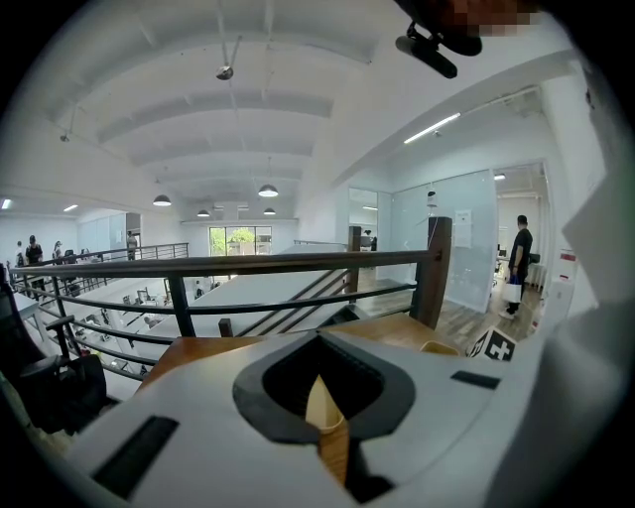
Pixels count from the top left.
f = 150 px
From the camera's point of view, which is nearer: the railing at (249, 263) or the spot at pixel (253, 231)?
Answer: It looks like the railing at (249, 263) is nearer.
